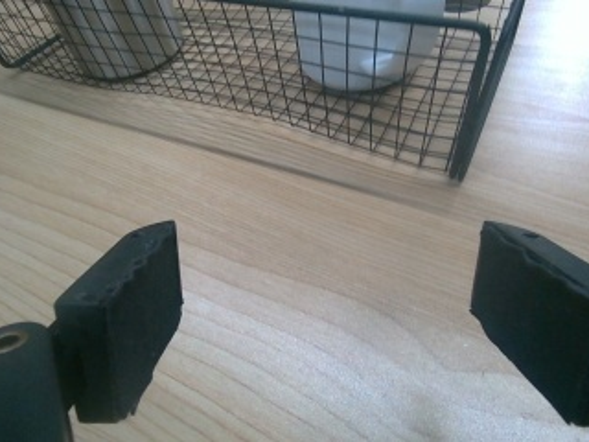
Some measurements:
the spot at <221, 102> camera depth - 270 mm
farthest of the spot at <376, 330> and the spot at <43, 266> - the spot at <43, 266>
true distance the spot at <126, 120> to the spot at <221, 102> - 67 mm
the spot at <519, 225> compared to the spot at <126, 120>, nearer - the spot at <519, 225>
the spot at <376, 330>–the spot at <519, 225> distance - 84 mm
